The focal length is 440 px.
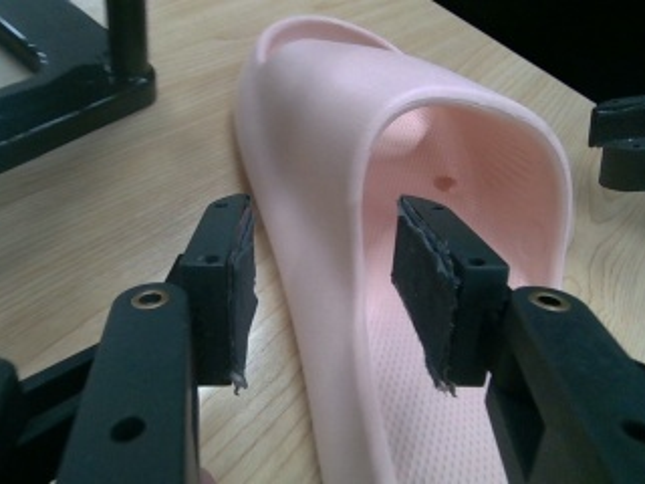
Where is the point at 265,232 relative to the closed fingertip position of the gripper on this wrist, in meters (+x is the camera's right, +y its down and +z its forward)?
(-0.022, 0.001, 0.071)

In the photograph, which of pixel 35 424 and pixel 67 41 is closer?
pixel 35 424

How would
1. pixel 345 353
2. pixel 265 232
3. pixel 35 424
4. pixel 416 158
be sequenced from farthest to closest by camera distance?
pixel 416 158 > pixel 265 232 > pixel 345 353 > pixel 35 424

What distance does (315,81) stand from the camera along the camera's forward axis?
6.18 inches

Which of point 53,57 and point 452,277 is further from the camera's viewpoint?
point 53,57

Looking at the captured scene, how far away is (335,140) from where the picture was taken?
0.450 ft

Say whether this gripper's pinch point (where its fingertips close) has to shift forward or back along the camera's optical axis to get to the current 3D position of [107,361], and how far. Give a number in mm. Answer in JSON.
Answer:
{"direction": "back", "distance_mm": 49}

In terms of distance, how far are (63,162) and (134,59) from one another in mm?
55

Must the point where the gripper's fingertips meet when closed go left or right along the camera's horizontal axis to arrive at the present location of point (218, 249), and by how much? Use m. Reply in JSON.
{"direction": "left", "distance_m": 0.018}

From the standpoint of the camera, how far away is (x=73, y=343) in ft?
0.434

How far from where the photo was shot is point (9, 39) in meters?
0.191

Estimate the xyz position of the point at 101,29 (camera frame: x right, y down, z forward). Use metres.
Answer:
(-0.107, -0.104, 0.206)

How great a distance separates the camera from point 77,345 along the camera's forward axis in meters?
0.132

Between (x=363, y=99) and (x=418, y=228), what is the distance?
5.4 centimetres

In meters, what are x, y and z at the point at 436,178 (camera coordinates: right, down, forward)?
(0.052, -0.029, 0.204)

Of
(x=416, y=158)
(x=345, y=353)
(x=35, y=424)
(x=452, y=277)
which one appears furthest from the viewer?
(x=416, y=158)

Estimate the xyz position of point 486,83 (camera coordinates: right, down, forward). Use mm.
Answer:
(115, -111, 314)

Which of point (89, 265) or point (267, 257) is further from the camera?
point (267, 257)

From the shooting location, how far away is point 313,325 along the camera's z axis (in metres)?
0.142

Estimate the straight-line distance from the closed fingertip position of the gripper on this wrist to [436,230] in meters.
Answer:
0.029

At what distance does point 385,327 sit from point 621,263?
149 millimetres

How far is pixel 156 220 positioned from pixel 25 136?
5.9 centimetres

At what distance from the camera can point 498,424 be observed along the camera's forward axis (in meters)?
0.077

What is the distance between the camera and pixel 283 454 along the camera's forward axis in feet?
0.438

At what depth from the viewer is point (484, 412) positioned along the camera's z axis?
0.162m

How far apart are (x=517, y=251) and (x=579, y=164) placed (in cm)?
15.1

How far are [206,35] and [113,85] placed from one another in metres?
0.085
